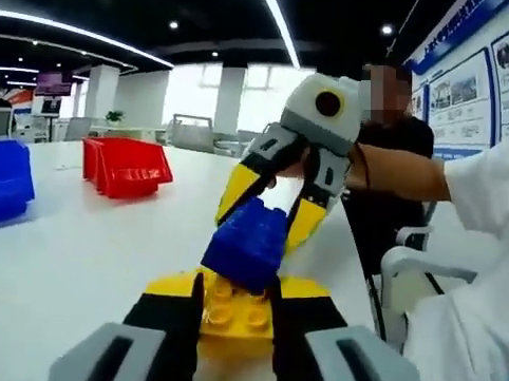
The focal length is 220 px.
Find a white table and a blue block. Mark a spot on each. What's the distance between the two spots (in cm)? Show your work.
White table: at (76, 250), depth ≈ 15.9 cm
Blue block: at (247, 245), depth ≈ 9.6 cm
Gap across the image ≈ 15.2 cm
Depth gap = 15.9 - 9.6 = 6.3 cm
Total distance = √(gap across the image² + depth gap²) = √(15.2² + 6.3²) = 16.5 cm
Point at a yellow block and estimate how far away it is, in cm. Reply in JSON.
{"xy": [233, 310], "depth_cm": 8.4}
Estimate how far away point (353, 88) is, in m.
0.176
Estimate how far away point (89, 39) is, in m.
3.373
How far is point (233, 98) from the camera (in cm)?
472.6
